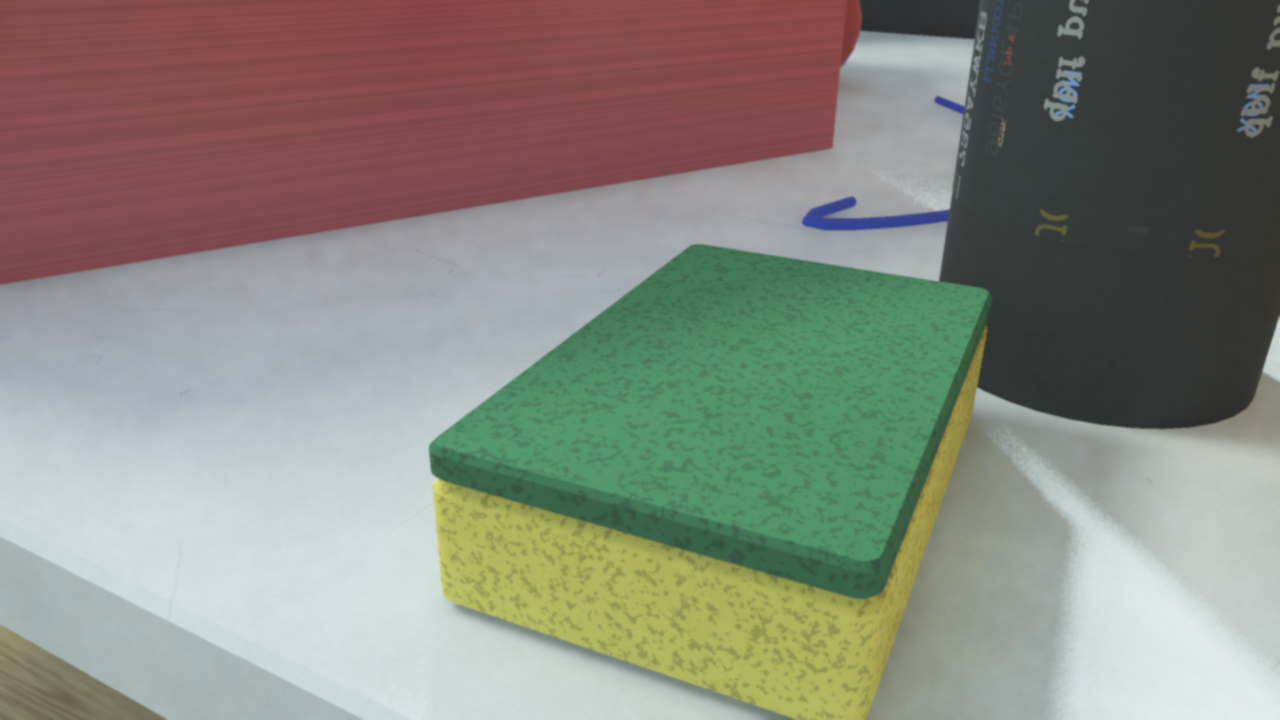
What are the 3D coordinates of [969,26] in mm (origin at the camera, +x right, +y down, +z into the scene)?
(266, -270, 798)

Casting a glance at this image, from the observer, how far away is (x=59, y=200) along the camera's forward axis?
0.286 m

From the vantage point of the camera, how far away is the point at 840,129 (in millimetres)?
490

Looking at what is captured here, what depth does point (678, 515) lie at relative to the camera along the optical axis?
0.133 m

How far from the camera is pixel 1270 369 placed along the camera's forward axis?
0.804ft

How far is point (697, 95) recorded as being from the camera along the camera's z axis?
397 mm

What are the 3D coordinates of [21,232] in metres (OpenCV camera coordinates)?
(-0.178, -0.037, 0.284)

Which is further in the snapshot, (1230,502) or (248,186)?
(248,186)

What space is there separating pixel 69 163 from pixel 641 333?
198mm

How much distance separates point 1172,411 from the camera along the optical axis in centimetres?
21.5

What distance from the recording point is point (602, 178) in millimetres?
386

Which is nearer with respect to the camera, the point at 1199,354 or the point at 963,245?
the point at 1199,354

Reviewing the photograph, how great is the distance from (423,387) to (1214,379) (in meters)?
0.176

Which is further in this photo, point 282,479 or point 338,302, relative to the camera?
point 338,302

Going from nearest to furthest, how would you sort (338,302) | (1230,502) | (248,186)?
(1230,502), (338,302), (248,186)

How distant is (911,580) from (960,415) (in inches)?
1.63

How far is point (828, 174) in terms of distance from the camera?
411mm

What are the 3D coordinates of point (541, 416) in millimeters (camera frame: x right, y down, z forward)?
(-16, 9, 156)

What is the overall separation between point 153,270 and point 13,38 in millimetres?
72

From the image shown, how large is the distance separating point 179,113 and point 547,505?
21.9 centimetres

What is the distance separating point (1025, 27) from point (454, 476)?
0.484ft

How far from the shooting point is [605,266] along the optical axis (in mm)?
307

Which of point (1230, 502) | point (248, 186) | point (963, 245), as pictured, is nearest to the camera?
point (1230, 502)
